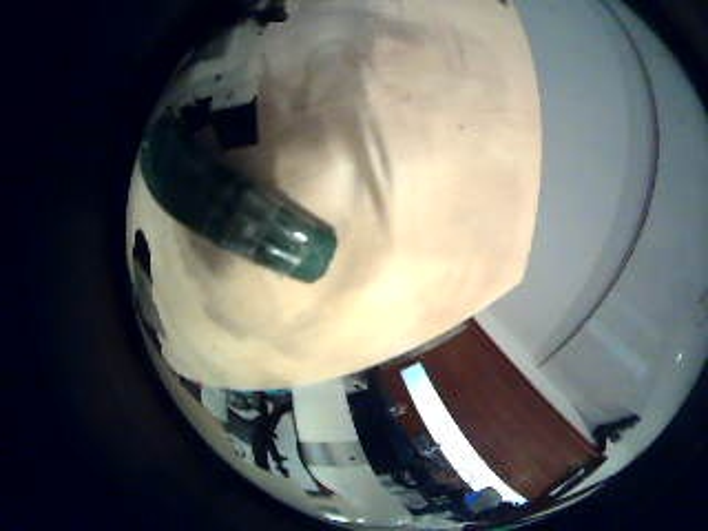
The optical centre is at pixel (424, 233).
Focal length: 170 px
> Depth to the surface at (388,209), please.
About 97 mm.
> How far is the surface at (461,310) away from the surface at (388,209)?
About 154 mm.
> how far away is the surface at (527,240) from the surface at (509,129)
About 137 mm.
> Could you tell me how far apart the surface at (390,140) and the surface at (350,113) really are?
About 25 mm.
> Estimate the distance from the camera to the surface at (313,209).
About 77 mm.
